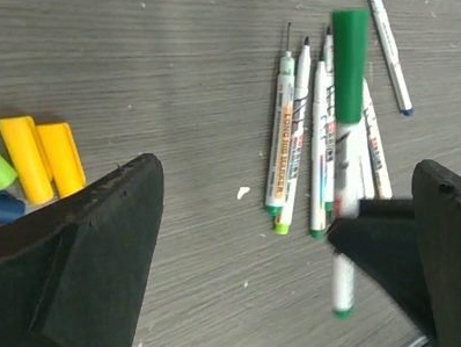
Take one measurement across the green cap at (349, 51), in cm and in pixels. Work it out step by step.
True span ≈ 4.1 cm
Opposite edges: (349, 9), (349, 124)
Span in pixels = 124 - 9 = 115 px
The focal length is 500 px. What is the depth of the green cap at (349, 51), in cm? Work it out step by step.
Depth = focal length · true span / span in pixels = 500 · 4.1 / 115 = 17.8 cm
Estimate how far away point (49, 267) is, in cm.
8.0
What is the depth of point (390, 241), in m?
0.188
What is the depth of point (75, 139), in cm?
24.1
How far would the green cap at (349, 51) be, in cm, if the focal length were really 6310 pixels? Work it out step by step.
Depth = focal length · true span / span in pixels = 6310 · 4.1 / 115 = 225.0 cm
